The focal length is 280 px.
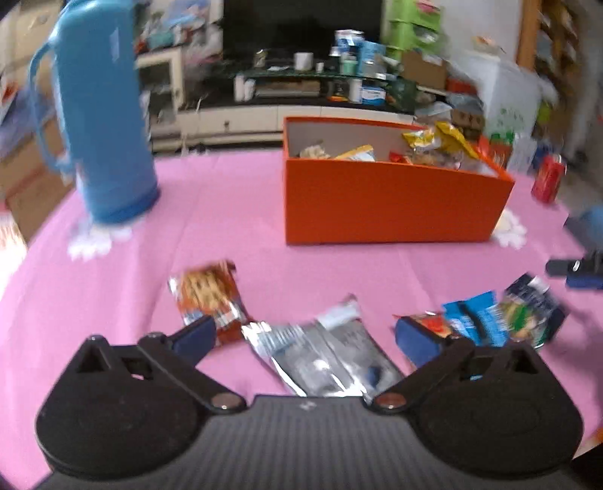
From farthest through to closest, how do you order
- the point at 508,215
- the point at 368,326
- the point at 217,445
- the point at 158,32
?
the point at 158,32
the point at 508,215
the point at 368,326
the point at 217,445

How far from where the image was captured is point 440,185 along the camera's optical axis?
28.0 centimetres

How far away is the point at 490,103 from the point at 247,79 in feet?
5.165

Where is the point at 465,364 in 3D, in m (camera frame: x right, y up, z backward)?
(0.052, -0.038, -0.078)

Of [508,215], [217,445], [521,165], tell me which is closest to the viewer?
[217,445]

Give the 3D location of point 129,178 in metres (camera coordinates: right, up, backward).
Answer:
(-0.247, 0.097, -0.316)

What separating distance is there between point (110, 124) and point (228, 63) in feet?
5.036

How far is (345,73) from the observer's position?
139.3 cm

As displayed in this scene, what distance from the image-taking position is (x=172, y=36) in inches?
44.30

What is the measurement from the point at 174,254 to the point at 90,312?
0.399ft

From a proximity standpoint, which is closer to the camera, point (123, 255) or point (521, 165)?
point (123, 255)

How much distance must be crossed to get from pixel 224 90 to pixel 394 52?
3.883 feet

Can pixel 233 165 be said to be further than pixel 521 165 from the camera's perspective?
No

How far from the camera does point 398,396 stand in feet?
0.200

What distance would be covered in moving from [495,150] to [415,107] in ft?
2.119

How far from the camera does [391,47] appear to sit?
1.544 metres

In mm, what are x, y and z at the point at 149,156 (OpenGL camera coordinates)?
(-237, 138, -347)

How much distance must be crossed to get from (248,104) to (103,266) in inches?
54.29

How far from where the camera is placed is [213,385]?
0.065 m

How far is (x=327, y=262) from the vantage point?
0.303 meters

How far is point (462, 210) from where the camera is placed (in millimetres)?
307

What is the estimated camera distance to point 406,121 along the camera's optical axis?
4.901ft

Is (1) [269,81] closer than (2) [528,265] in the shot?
No
